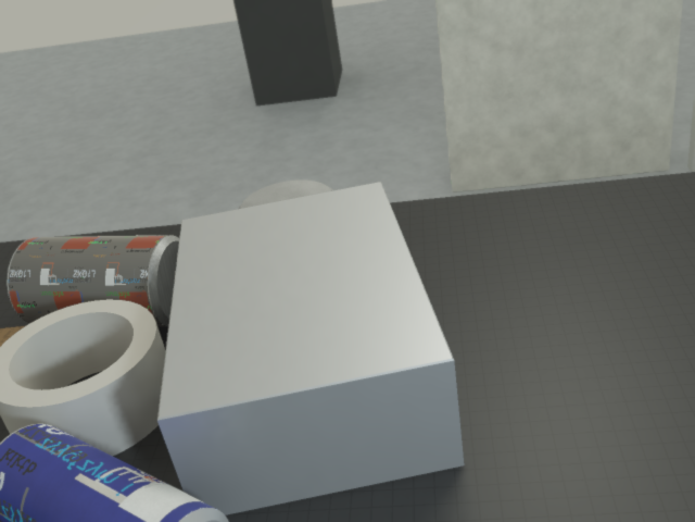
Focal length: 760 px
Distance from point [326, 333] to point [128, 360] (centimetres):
12.9
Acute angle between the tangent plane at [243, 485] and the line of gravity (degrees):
0
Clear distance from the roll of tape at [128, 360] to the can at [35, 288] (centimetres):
1.2
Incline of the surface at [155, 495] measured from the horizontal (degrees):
22
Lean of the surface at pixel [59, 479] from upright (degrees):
76
